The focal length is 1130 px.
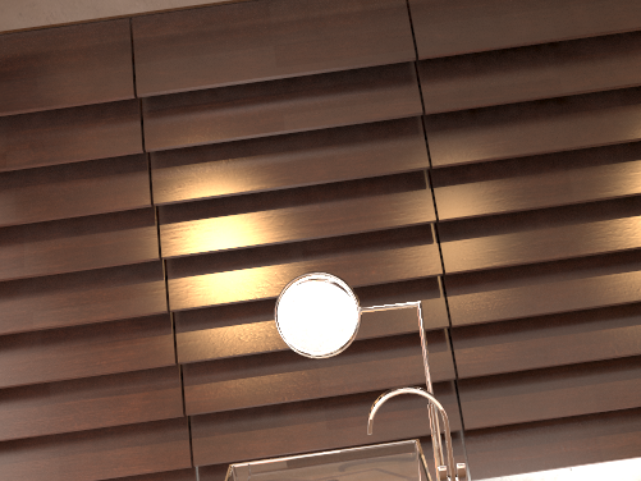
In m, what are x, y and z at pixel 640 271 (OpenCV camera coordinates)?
(1.15, 0.11, 4.05)

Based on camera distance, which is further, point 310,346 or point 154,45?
point 154,45

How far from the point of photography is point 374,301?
4.07m

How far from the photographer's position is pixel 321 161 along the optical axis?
4.00 metres

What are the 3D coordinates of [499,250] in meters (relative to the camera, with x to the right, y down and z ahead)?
(0.64, 0.03, 4.02)

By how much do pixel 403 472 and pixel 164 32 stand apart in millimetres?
2177

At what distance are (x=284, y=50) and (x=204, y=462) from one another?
58.6 inches

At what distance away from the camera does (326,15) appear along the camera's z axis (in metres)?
4.03

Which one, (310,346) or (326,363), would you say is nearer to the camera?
(310,346)

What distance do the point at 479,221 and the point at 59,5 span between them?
166 centimetres

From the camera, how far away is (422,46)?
3951 millimetres

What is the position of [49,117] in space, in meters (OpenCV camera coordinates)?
(-0.96, -0.43, 4.05)

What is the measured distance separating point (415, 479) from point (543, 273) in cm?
181

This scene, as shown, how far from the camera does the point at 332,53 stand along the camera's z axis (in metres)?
3.97

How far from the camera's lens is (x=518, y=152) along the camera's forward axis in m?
3.96

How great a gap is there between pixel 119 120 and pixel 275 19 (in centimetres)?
66

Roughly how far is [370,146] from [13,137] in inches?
49.4

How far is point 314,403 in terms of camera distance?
412 centimetres

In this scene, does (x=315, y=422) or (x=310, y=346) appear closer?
(x=310, y=346)

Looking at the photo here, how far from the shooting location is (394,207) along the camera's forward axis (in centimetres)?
401

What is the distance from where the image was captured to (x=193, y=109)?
158 inches
